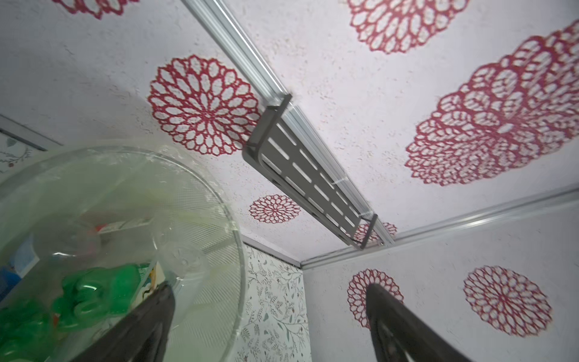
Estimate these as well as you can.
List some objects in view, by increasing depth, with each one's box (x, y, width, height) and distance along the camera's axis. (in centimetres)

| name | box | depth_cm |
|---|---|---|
| translucent plastic bin | [0, 141, 245, 221] | 24.0 |
| green plastic bottle | [52, 264, 96, 68] | 24.3 |
| gray slotted rack | [182, 0, 212, 249] | 27.9 |
| gray slotted rack | [243, 95, 134, 155] | 34.3 |

